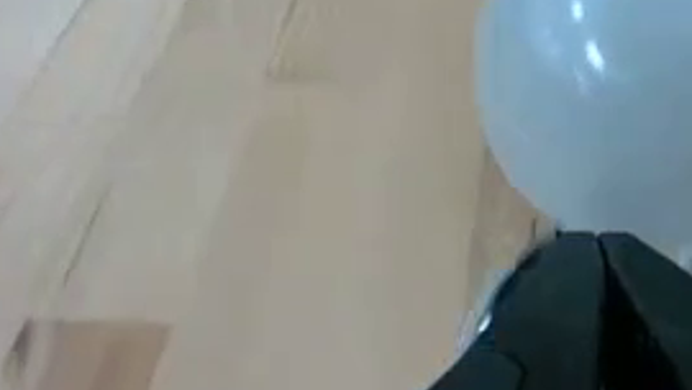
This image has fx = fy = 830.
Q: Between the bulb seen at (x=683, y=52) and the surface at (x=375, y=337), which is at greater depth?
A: The surface at (x=375, y=337).
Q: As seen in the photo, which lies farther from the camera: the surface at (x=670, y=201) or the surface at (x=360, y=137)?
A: The surface at (x=360, y=137).
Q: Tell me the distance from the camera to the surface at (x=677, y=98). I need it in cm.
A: About 11.0 cm.
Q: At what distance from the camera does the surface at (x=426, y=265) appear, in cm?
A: About 25.4 cm.
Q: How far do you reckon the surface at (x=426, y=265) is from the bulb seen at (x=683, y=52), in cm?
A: About 15.2 cm.
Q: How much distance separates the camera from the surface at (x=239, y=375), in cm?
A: About 24.6 cm.
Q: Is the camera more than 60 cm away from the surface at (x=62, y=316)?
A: No.
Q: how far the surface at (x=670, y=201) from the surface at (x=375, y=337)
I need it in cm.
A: About 13.9 cm.
